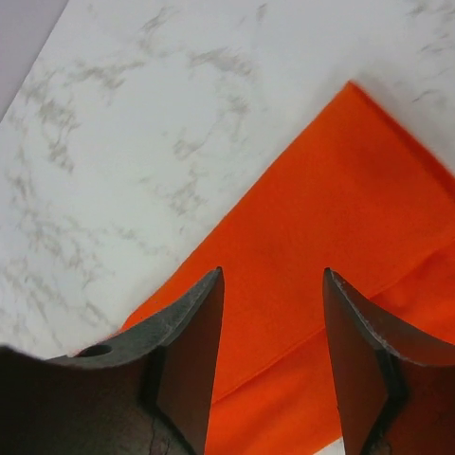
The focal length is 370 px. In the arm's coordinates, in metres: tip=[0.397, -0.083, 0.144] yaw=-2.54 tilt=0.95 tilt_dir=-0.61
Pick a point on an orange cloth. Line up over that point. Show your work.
Orange cloth: pixel (355, 201)
Spot straight below the gripper: (352, 256)
Error right in the image: about 0.004 m
Error up in the image: about 0.039 m
Image right, in the arm's axes = (cos(yaw), sin(yaw)) = (cos(-2.54), sin(-2.54)) = (-0.824, -0.566)
Image up, in the arm's axes = (-sin(yaw), cos(yaw)) = (0.566, -0.824)
Move = error right * image right + error up * image up = 0.004 * (-0.824, -0.566) + 0.039 * (0.566, -0.824) = (0.019, -0.034) m
Target = tip + move = (0.397, -0.083) + (0.019, -0.034) = (0.416, -0.117) m
Distance to move = sqrt(0.019^2 + (-0.034)^2) = 0.039 m
Already lined up (within 0.02 m)? 0.039 >= 0.02, so no
